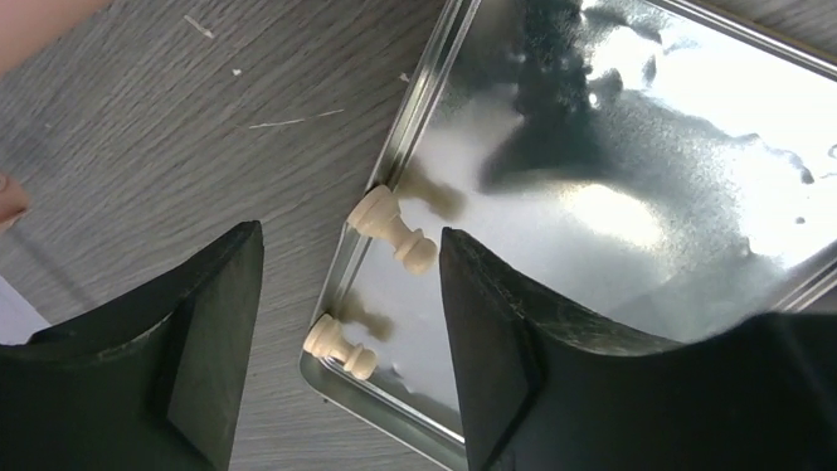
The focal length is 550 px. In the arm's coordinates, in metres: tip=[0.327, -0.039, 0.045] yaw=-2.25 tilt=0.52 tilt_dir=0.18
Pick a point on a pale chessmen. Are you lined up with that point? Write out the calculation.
Pale chessmen: pixel (326, 345)
Spot straight below the gripper: (368, 206)
Error right in the picture: about -0.017 m
Error up in the picture: about -0.071 m
Picture right, in the arm's axes = (cos(yaw), sin(yaw)) = (cos(-2.25), sin(-2.25)) = (-0.628, -0.778)
Picture up, in the arm's axes = (-sin(yaw), cos(yaw)) = (0.778, -0.628)
Move = error right * picture right + error up * picture up = -0.017 * (-0.628, -0.778) + (-0.071) * (0.778, -0.628) = (-0.045, 0.058) m
Goal = tip + move = (0.327, -0.039) + (-0.045, 0.058) = (0.282, 0.019) m
Length of the move = sqrt((-0.045)^2 + 0.058^2) = 0.073 m
Lined up (within 0.02 m)? 0.073 >= 0.02, so no
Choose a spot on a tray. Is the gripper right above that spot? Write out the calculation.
Tray: pixel (646, 146)
Spot straight below the gripper: (368, 206)
Error right in the picture: about 0.069 m
Error up in the picture: about 0.027 m
Picture right, in the arm's axes = (cos(yaw), sin(yaw)) = (cos(-2.25), sin(-2.25)) = (-0.628, -0.778)
Picture up, in the arm's axes = (-sin(yaw), cos(yaw)) = (0.778, -0.628)
Move = error right * picture right + error up * picture up = 0.069 * (-0.628, -0.778) + 0.027 * (0.778, -0.628) = (-0.022, -0.071) m
Goal = tip + move = (0.327, -0.039) + (-0.022, -0.071) = (0.305, -0.110) m
Length of the move = sqrt((-0.022)^2 + (-0.071)^2) = 0.074 m
Lined up (within 0.02 m)? 0.074 >= 0.02, so no
